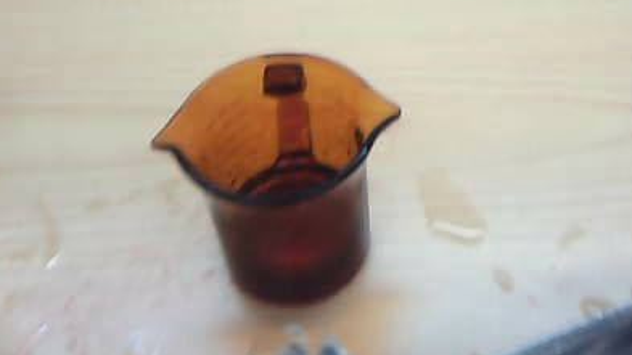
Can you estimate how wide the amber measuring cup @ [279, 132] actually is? About 62 millimetres.
